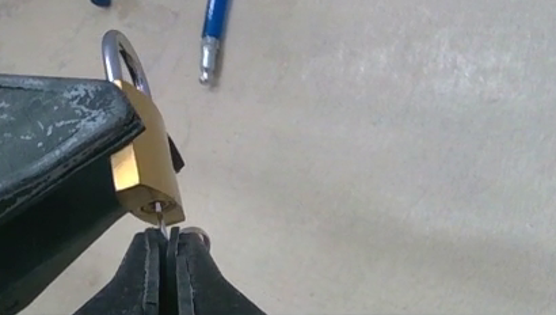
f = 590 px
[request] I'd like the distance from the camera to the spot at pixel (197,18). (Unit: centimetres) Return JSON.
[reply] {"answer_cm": 40.8}
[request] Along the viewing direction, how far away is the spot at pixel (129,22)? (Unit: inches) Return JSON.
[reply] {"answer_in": 17.7}
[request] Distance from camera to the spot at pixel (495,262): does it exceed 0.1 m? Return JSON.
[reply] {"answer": true}
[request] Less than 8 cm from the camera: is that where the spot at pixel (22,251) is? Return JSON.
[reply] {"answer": false}
